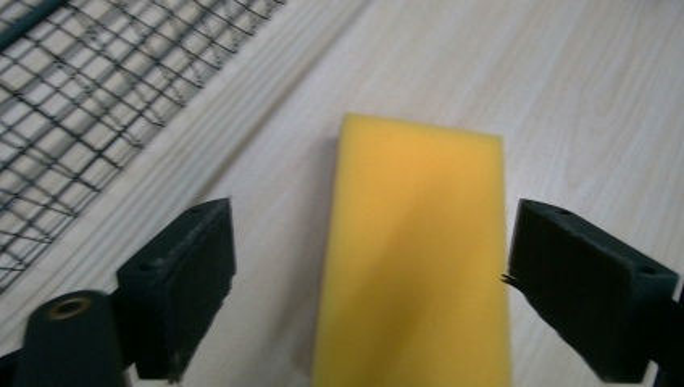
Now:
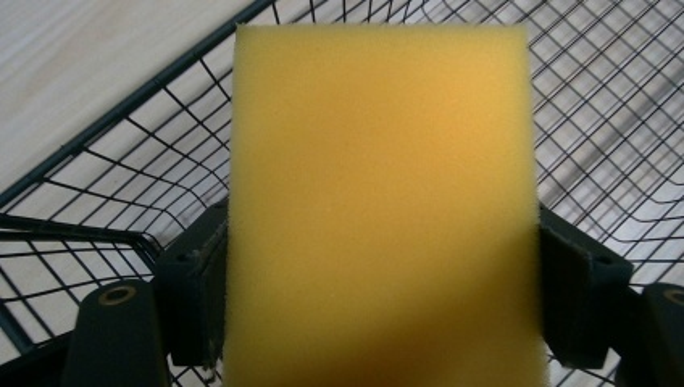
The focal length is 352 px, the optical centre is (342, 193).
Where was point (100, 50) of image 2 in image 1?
out of view
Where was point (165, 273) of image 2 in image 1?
on the gripper
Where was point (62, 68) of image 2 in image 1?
out of view
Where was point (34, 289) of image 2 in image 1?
out of view
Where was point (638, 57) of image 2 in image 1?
out of view
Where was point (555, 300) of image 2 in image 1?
on the gripper
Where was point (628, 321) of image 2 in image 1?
on the gripper
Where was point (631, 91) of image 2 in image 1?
out of view
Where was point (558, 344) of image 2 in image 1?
on the gripper
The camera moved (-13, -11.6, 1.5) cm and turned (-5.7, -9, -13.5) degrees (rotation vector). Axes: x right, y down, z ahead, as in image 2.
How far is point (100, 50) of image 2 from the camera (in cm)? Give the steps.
Match in image 1: out of view, so can't triangulate
Depth: about 17.3 cm
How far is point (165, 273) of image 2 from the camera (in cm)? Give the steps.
Match in image 1: it moves with the camera, so can't triangulate
Depth: about 6.4 cm
